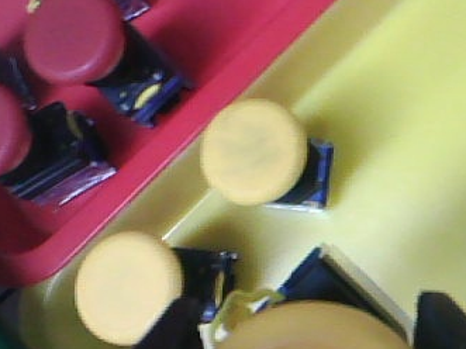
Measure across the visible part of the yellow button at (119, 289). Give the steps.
Physical size ≈ 3.9 cm
Opposite edges: (87, 327), (162, 241)
Size in pixels = √((162 − 87)² + (327 − 241)²) = 114 px
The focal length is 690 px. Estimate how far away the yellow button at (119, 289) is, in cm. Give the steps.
Depth = focal length × physical size ÷ size in pixels = 690 × 3.9 ÷ 114 = 23.6 cm
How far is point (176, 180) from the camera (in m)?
0.31
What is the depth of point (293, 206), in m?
0.30
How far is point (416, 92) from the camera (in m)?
0.32
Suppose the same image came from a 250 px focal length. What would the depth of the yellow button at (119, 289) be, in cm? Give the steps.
Depth = focal length × physical size ÷ size in pixels = 250 × 3.9 ÷ 114 = 8.6 cm
